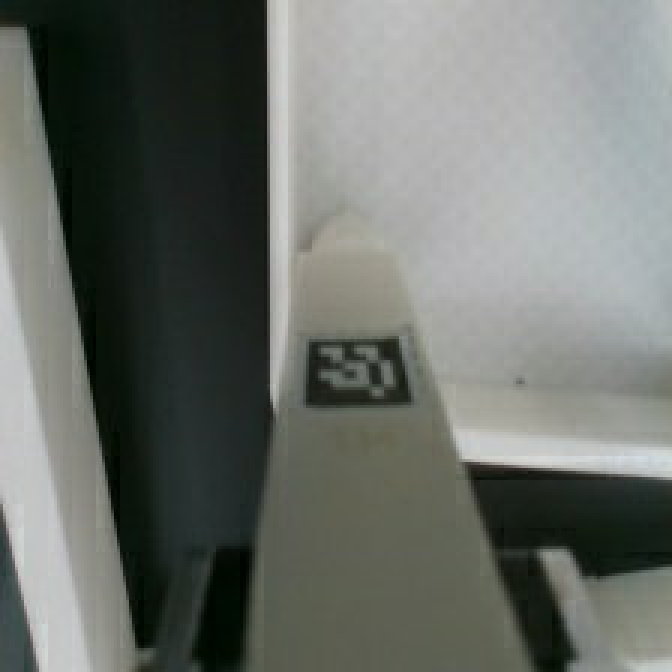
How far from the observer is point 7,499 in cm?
16.5

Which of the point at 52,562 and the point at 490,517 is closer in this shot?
the point at 52,562

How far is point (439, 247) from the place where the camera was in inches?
6.95

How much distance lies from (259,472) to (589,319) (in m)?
0.134

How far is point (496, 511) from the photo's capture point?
197 millimetres

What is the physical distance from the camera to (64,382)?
17.5 cm

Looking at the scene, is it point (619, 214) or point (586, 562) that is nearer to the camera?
point (619, 214)

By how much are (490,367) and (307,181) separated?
0.266ft

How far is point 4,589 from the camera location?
0.670 feet

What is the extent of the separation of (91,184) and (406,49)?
0.118 meters

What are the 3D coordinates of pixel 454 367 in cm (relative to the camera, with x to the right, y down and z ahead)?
(4.4, 0.8, 18.5)

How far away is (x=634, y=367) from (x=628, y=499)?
1.31 inches

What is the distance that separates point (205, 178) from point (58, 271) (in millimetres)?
57

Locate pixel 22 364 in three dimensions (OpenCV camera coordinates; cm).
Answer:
(-10.5, 0.6, 15.7)

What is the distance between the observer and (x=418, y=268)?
17.8 centimetres

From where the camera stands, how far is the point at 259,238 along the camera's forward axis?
0.585 ft

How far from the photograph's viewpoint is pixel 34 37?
0.546ft

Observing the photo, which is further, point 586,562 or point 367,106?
point 586,562

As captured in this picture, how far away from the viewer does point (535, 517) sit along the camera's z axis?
19.7 centimetres

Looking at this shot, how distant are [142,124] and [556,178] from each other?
0.149m

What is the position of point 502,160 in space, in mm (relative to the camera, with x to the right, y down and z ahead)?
(58, -34, 170)
